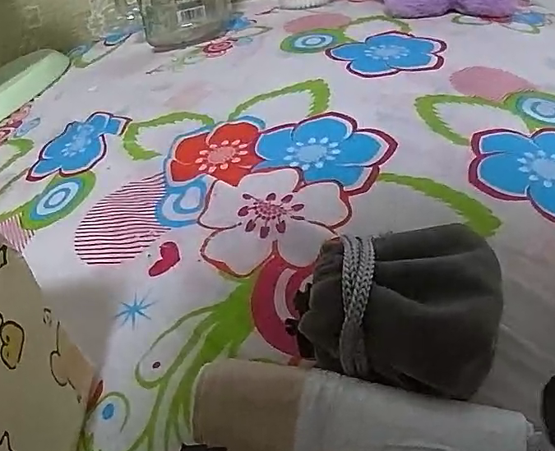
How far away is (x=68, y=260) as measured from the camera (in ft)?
0.748

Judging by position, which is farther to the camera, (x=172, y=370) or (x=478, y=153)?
(x=478, y=153)

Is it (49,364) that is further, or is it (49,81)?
(49,81)

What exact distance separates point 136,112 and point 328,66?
13.3 cm

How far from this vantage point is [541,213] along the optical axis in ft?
0.622

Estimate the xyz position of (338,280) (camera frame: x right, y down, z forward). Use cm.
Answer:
(1.6, 1.4, 12.9)

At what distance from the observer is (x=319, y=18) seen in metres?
0.435

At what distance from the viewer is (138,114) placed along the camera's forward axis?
338 mm

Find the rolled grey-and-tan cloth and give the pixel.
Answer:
(361,437)

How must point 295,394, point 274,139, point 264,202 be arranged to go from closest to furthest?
point 295,394 < point 264,202 < point 274,139

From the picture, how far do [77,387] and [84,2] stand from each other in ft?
1.738

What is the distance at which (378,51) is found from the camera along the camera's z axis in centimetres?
35.0

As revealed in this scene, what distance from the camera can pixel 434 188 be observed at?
0.212 metres

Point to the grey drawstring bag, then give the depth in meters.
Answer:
[411,310], 0.120 meters

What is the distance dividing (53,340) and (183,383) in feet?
0.152

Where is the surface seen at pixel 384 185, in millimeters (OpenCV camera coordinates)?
(46, -18, 220)

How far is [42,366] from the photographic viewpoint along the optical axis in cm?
13.7

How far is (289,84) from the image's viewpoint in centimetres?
32.4

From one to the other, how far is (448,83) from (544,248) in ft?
0.511
